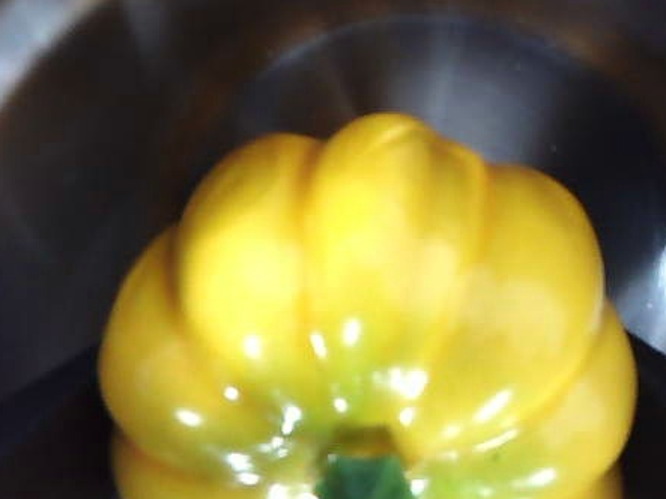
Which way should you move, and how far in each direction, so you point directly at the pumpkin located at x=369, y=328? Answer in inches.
0.0 inches left, 1.2 inches up.
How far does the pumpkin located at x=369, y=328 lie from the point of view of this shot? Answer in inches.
2.9 inches.
